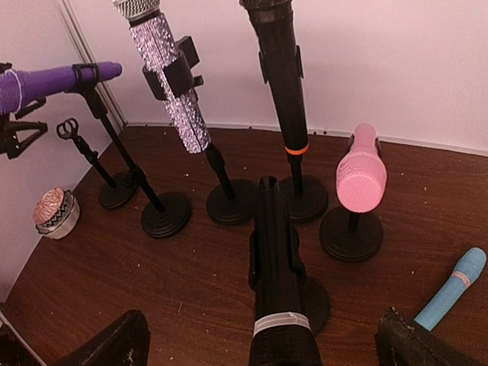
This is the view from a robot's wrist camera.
Would a left-to-right scan of this photo reach the purple microphone @ (53, 80) before the blue microphone @ (469, 268)?
Answer:
Yes
If the purple microphone @ (53, 80) were moved to the other side of the black microphone @ (283, 347), which way would it travel in the picture, right or left?
Answer:
Right
Scanning the photo bottom row first and moving up, which gets encountered later, the blue microphone @ (469, 268) or the purple microphone @ (53, 80)?
Answer:
The purple microphone
If a waterline drawn on the image rose steadily from its bottom edge, which of the purple microphone @ (53, 80) or the black microphone @ (283, 347) would it reach first?
Answer:
The black microphone
Suppose a radar at the camera lens pinged once. Would the echo off the purple microphone @ (53, 80) arrive before the echo off the black microphone @ (283, 347)?
Answer:
No
After turning the printed photo 180 degrees, which side of the black microphone @ (283, 347) is the blue microphone @ (469, 268) on, left or right?
Answer:
Left
